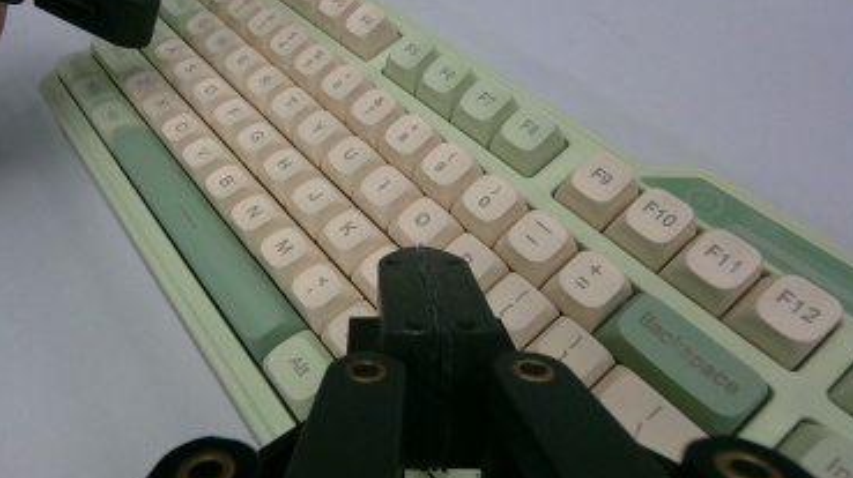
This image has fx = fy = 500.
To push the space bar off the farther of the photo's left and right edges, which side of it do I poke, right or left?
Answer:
left
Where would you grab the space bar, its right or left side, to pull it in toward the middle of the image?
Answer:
right
